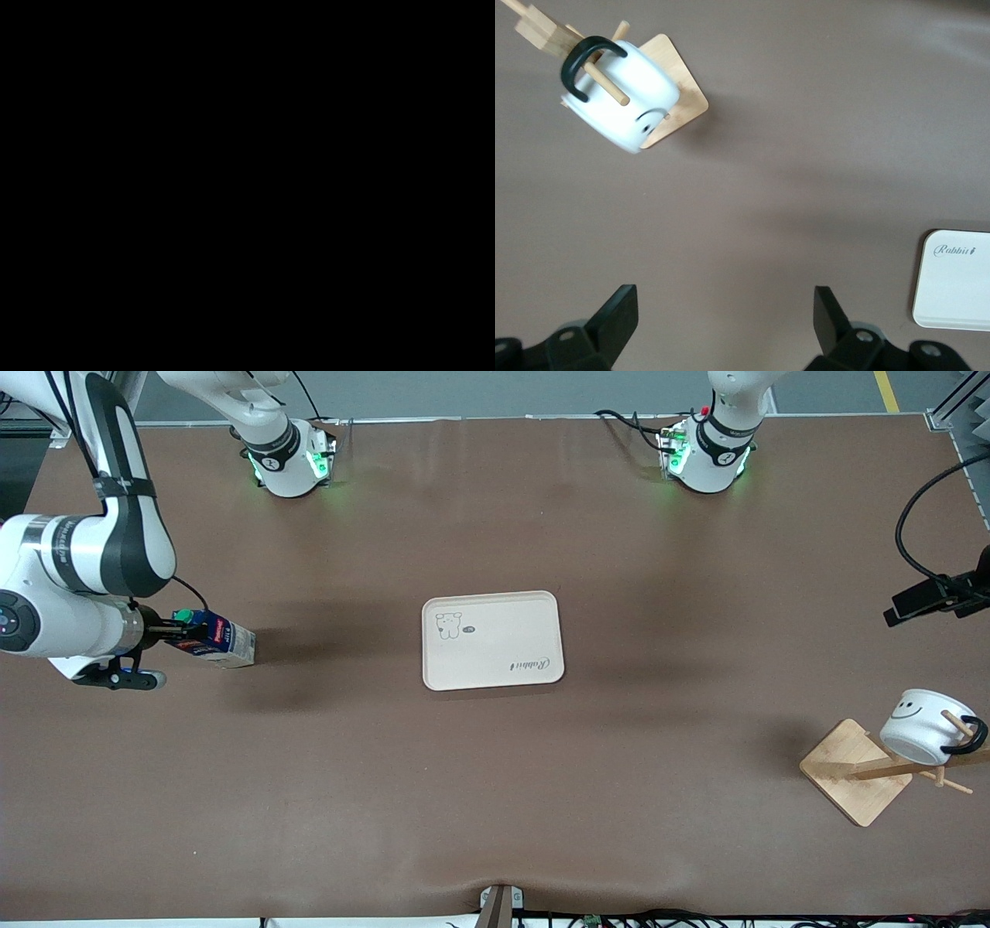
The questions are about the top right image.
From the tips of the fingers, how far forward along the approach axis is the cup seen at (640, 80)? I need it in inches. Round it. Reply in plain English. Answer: To be level with the cup seen at (640, 80), the gripper must still advance 6 in.
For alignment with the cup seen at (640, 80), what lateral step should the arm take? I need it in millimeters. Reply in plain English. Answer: The lateral move that lines the hand up with the cup seen at (640, 80) is 93 mm to the left.
